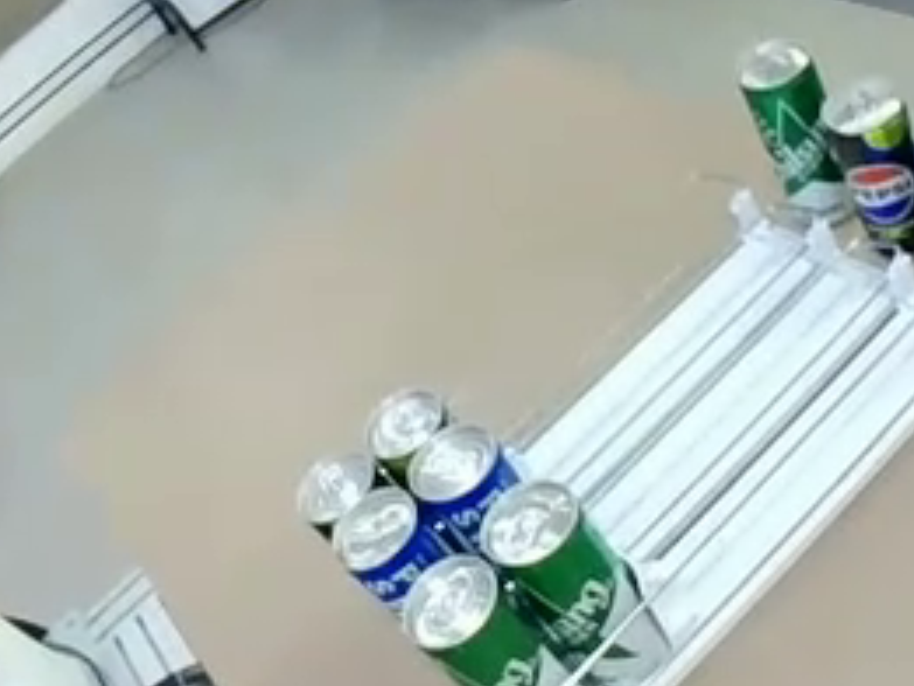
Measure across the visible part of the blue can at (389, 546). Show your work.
Physical span ≈ 4.6 cm
Edge pixels: (358, 578), (419, 516)
Apparent span = √((419 − 358)² + (578 − 516)²) = 87 px
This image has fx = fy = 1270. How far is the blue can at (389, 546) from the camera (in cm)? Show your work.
Distance = focal length × physical span / apparent span = 1270 × 4.6 / 87 = 67.1 cm
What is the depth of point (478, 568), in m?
0.61
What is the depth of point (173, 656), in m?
1.07
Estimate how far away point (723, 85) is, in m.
2.65
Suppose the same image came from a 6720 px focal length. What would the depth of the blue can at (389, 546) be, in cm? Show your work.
Distance = focal length × physical span / apparent span = 6720 × 4.6 / 87 = 355.3 cm
